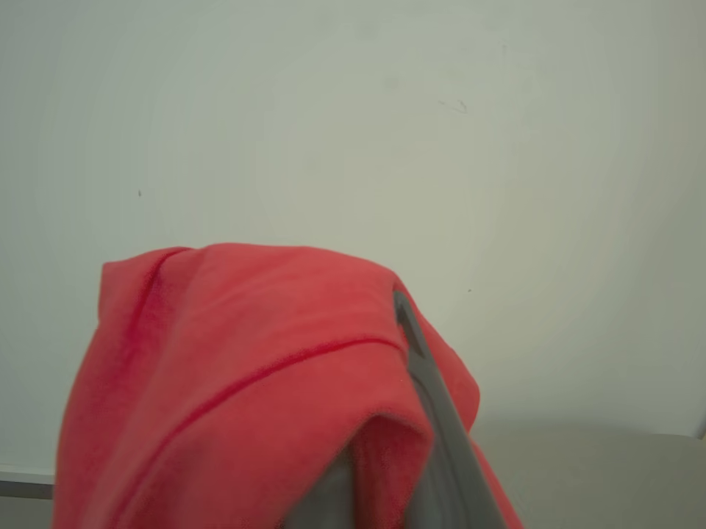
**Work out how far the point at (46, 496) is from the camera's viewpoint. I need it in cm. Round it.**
62 centimeters from the camera.

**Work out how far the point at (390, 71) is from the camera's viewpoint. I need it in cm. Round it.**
52 centimeters from the camera.

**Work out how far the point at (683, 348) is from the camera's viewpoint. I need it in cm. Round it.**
71 centimeters from the camera.

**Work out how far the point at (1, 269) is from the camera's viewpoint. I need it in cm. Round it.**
55 centimeters from the camera.

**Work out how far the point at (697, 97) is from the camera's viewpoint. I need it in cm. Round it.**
54 centimeters from the camera.

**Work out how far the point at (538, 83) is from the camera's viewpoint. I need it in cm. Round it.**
53 centimeters from the camera.

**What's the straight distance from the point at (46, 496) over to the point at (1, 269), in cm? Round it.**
roughly 41 centimeters

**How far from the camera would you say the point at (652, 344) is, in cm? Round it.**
Roughly 70 centimeters.

